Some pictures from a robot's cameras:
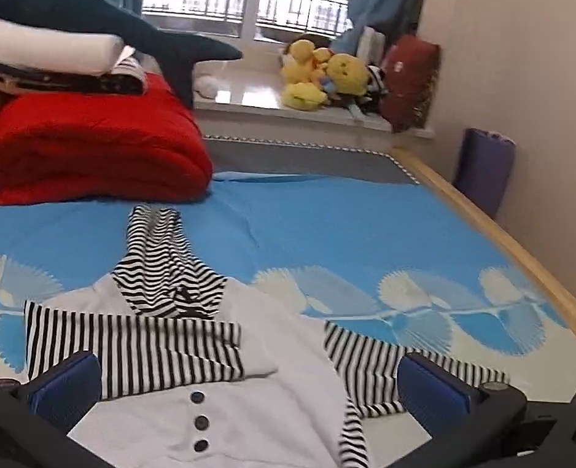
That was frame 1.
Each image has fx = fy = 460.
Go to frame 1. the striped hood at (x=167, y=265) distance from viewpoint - 0.89 metres
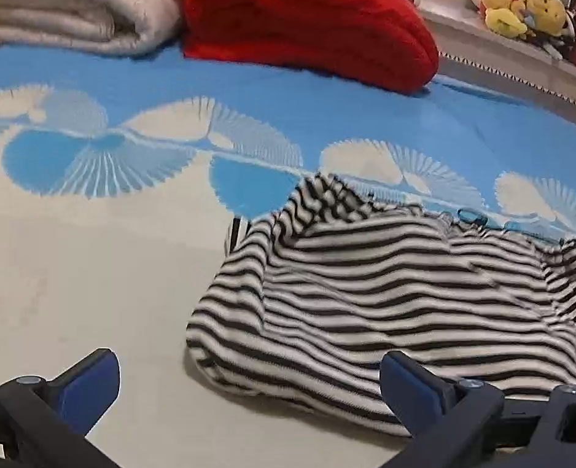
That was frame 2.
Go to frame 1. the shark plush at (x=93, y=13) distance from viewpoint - 1.05 metres
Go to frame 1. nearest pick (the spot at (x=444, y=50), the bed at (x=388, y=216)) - the bed at (x=388, y=216)
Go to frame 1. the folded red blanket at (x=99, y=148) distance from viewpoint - 1.01 metres
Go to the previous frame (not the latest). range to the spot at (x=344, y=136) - 1.78 metres
